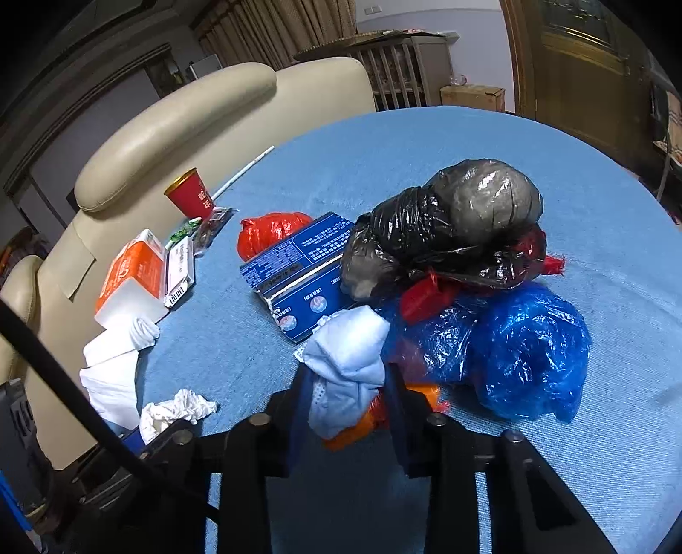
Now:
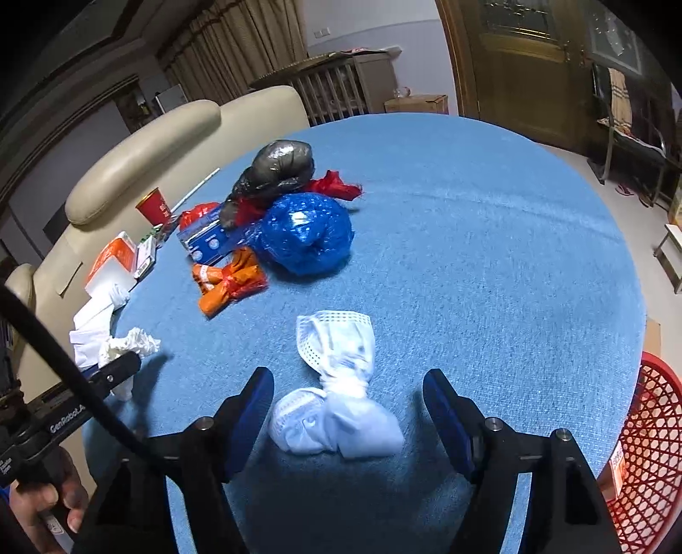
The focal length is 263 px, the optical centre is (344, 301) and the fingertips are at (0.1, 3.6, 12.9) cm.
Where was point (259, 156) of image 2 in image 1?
[459, 186]
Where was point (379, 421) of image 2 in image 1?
out of view
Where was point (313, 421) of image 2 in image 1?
out of view
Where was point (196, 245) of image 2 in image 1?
[287, 306]
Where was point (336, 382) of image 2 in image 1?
out of view
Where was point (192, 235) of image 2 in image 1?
[279, 286]
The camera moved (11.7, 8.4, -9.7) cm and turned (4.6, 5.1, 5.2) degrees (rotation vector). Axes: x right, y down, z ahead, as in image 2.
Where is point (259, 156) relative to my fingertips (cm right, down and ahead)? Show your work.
Same point in image 1: (459, 186)
Lens distortion: too large to triangulate
Estimated depth ≈ 20.6 cm
Right of the camera ≈ -7.9 cm
Down from the camera ≈ -13.3 cm
From the fingertips = (right, down, depth) - fingertips = (-7.9, -13.3, 20.6) - (0.1, 3.6, 12.9) = (-8.0, -16.9, 7.7) cm
Is that point where the fingertips would close? no
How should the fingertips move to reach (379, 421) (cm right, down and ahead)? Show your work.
Same point in image 1: out of view, so can't triangulate
Estimated depth ≈ 11.4 cm
Right of the camera ≈ 1.6 cm
Down from the camera ≈ 5.6 cm
From the fingertips = (right, down, depth) - fingertips = (1.6, 5.6, 11.4) - (0.1, 3.6, 12.9) = (1.5, 2.0, -1.5) cm
Is that point where the fingertips would close? maybe
